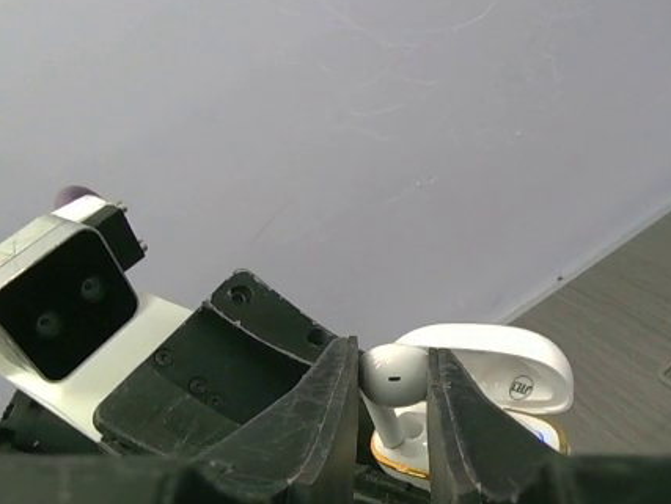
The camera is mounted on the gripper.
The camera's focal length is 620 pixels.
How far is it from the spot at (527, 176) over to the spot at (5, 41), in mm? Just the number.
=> 519
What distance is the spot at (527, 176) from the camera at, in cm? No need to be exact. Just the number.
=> 70
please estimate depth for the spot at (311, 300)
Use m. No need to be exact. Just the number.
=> 0.67
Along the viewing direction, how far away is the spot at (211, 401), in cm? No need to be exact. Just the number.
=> 21
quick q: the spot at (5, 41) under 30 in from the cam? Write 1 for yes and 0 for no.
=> 1
